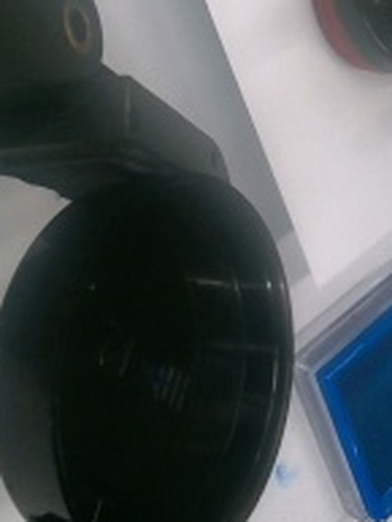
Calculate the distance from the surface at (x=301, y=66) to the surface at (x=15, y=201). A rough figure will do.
4 in
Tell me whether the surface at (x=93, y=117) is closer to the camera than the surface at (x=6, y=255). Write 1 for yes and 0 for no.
1
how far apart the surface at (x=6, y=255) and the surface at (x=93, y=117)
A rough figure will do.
4 in
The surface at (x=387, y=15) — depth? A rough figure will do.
6 in
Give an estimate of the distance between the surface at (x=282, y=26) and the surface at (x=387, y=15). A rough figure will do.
1 in
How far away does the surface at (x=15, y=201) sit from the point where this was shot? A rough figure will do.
6 in
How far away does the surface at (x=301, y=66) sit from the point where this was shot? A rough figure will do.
7 in
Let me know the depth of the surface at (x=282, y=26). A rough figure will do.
7 in
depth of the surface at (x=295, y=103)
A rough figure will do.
7 in
